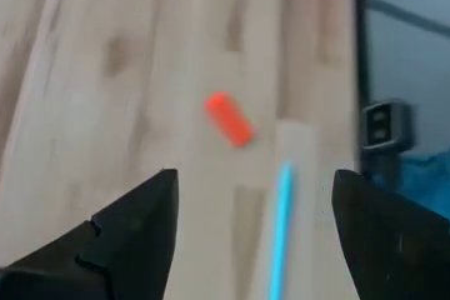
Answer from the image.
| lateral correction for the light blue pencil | Right |
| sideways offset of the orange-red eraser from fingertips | Left: 1.0 cm |
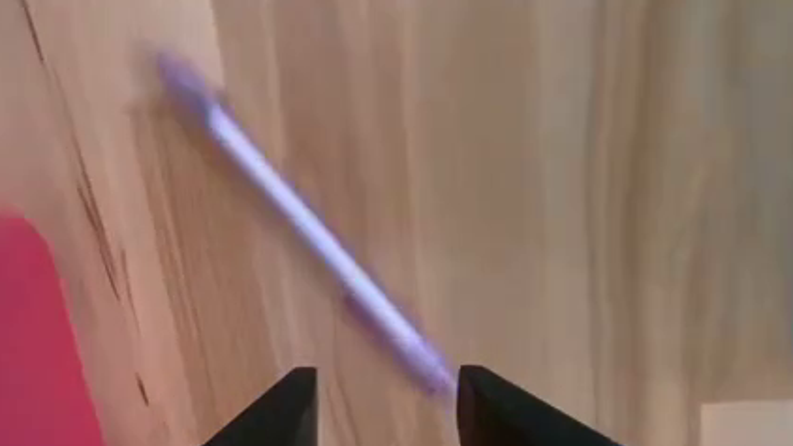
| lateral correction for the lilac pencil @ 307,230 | Left |
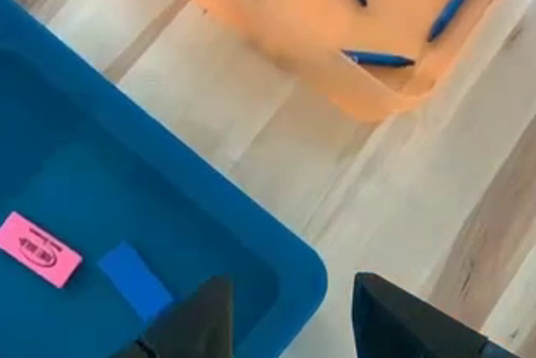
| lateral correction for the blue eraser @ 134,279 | Left |
